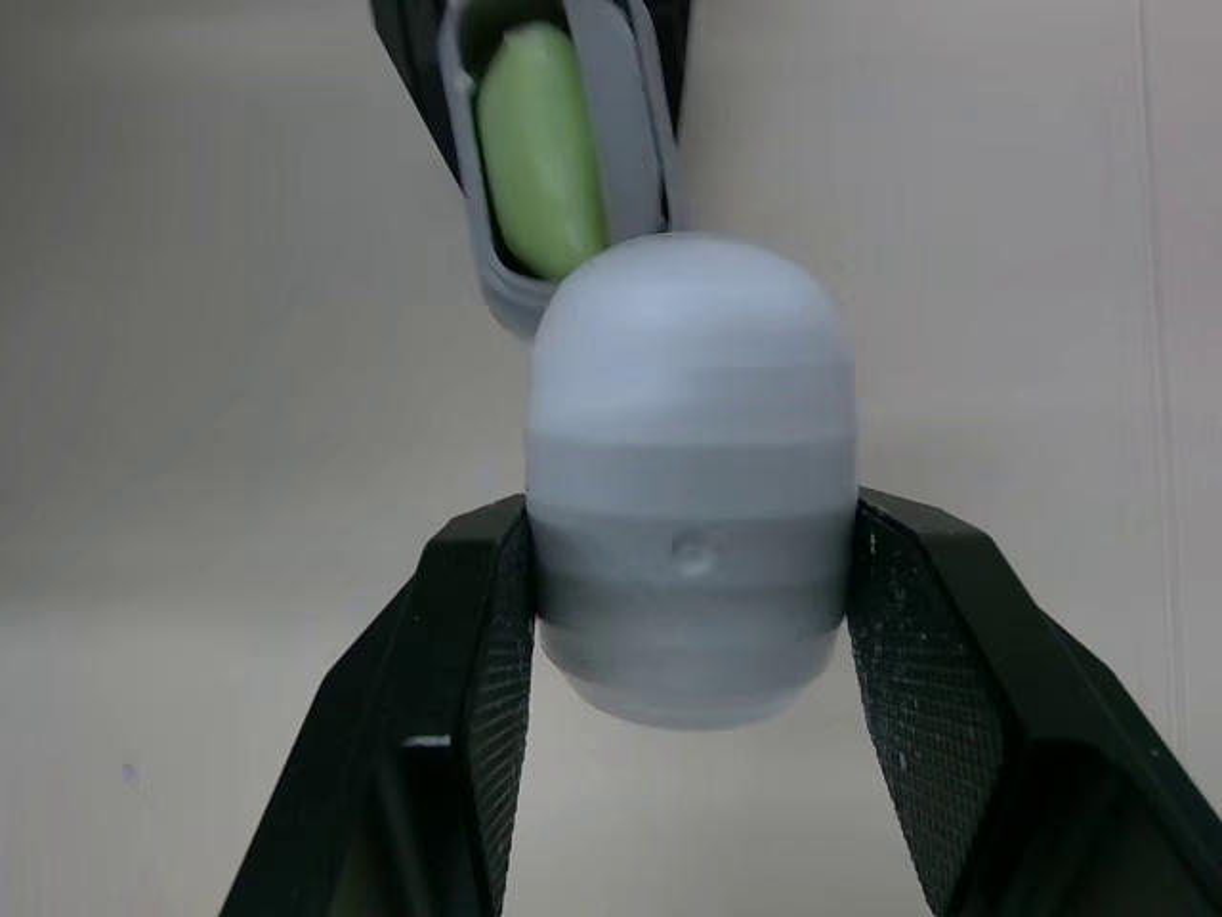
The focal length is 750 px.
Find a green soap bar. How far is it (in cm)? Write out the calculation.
Pixel: (537, 134)
Endpoints: (483, 162), (592, 143)
Size in the image = sqrt((592 - 483)^2 + (162 - 143)^2) = 111 px
Real size ≈ 2.0 cm
Depth = focal length * real size / size in the image = 750 * 2.0 / 111 = 13.5 cm
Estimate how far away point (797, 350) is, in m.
0.087
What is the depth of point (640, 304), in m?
0.085
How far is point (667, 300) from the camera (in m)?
0.084
